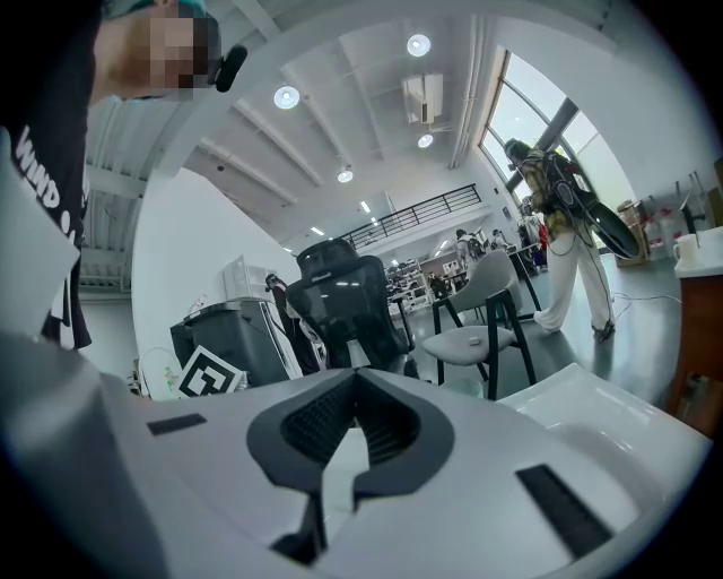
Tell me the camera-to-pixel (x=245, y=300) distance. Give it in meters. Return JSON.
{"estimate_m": 1.07}
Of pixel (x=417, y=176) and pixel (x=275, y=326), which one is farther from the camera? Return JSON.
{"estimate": "pixel (x=417, y=176)"}
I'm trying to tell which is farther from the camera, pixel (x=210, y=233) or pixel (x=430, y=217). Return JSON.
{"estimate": "pixel (x=430, y=217)"}
